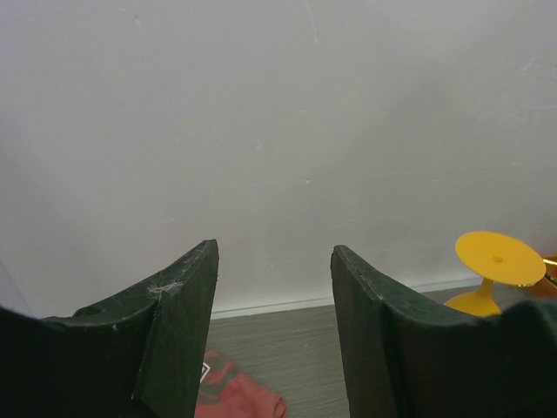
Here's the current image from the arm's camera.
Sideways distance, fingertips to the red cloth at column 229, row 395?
0.062 m to the left
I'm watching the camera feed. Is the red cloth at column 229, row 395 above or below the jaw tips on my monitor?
Below
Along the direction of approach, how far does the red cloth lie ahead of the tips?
About 0.011 m
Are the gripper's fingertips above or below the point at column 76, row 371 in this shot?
Above
